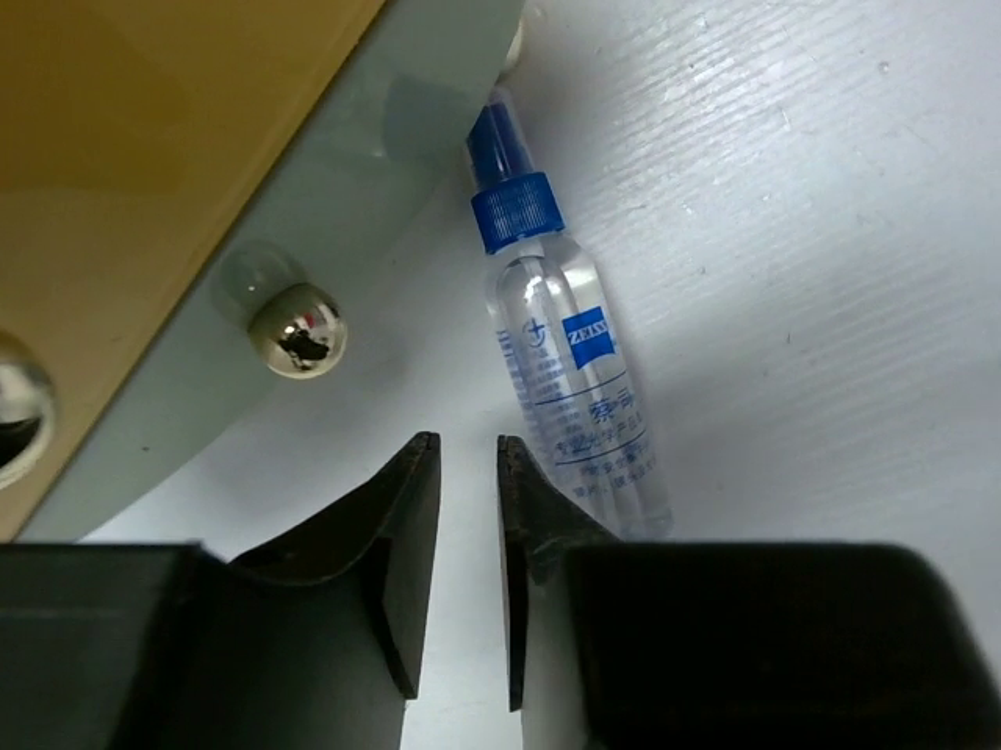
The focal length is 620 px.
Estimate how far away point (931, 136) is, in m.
0.152
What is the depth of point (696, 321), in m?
0.177
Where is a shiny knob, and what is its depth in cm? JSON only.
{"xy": [297, 332], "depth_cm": 14.3}
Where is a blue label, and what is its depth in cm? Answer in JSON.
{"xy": [588, 336], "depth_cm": 16.3}
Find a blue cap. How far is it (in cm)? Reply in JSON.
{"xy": [516, 207], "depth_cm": 16.4}
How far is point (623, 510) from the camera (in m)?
0.176
